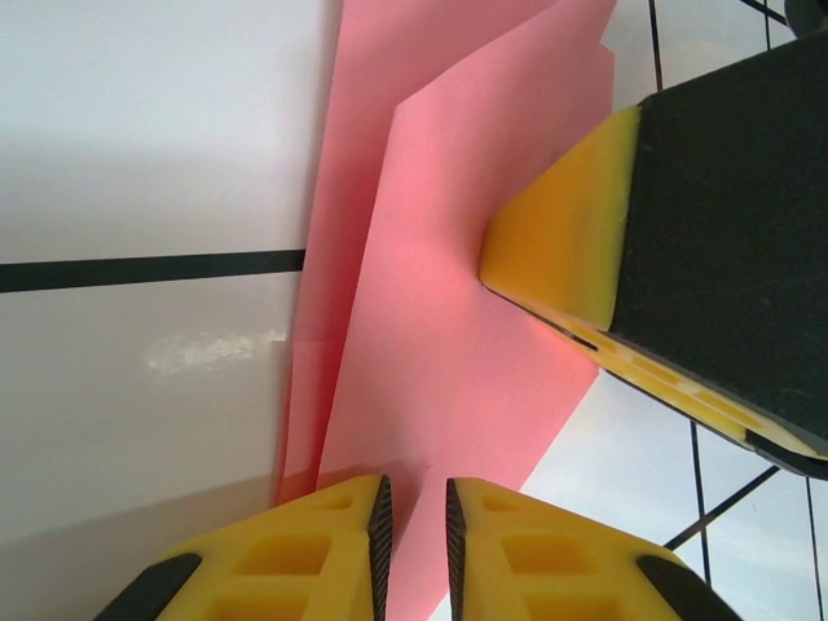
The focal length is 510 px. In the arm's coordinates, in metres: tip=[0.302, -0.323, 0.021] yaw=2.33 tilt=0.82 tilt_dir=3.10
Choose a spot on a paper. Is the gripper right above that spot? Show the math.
Paper: pixel (458, 387)
Spot straight below the gripper: (385, 487)
Offset right in the image ≈ 0.018 m
Offset up in the image ≈ 0.019 m
Image right, in the arm's axes = (cos(yaw), sin(yaw)) = (cos(2.33), sin(2.33)) = (-0.688, 0.725)
Image up, in the arm's axes = (-sin(yaw), cos(yaw)) = (-0.725, -0.688)
Move = offset right × image right + offset up × image up = 0.018 × (-0.688, 0.725) + 0.019 × (-0.725, -0.688) = (-0.026, 0.000) m
Target = tip + move = (0.302, -0.323) + (-0.026, 0.000) = (0.276, -0.323) m
Length of the move = √((-0.026)² + 0.000²) = 0.026 m
Lined up (within 0.02 m)? 0.026 ≥ 0.02, so no
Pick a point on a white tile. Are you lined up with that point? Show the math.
White tile: pixel (162, 122)
Spot straight below the gripper: (385, 487)
Offset right in the image ≈ -0.043 m
Offset up in the image ≈ 0.065 m
Image right, in the arm's axes = (cos(yaw), sin(yaw)) = (cos(2.33), sin(2.33)) = (-0.688, 0.725)
Image up, in the arm's axes = (-sin(yaw), cos(yaw)) = (-0.725, -0.688)
Move = offset right × image right + offset up × image up = -0.043 × (-0.688, 0.725) + 0.065 × (-0.725, -0.688) = (-0.018, -0.076) m
Target = tip + move = (0.302, -0.323) + (-0.018, -0.076) = (0.284, -0.399) m
Length of the move = √((-0.018)² + (-0.076)²) = 0.078 m
Lined up (within 0.02 m)? 0.078 ≥ 0.02, so no
